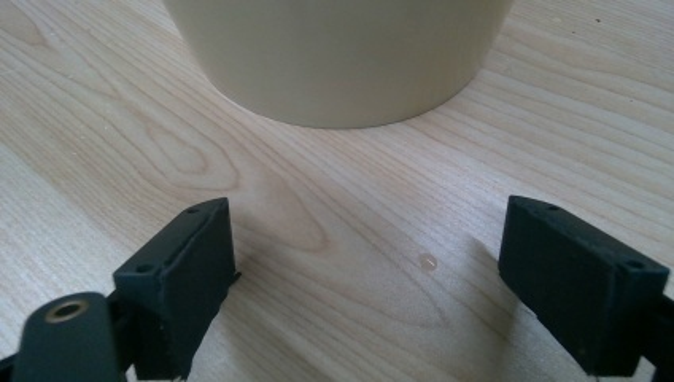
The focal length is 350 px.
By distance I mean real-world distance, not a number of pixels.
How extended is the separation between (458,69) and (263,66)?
0.217ft

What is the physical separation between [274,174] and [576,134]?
0.110m

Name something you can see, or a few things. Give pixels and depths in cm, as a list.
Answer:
- beige container (342, 54): 9.7 cm

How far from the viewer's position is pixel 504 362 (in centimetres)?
8.9

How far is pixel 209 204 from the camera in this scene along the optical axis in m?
0.081

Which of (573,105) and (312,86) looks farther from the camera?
(573,105)

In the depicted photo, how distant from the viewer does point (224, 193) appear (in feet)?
0.371

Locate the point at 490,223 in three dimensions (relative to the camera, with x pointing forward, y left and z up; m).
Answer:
(0.108, -0.048, -0.010)

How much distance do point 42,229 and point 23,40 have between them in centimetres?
10.0

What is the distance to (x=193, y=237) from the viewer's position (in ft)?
0.223

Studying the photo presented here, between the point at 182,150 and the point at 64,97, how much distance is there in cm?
5.8

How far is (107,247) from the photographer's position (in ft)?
0.341

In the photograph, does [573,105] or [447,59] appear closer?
[447,59]

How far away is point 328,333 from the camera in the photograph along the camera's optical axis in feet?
0.302

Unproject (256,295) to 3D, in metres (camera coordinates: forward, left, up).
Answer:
(0.097, 0.022, -0.029)

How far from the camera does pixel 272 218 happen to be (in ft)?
0.356

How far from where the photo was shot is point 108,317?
0.173 feet
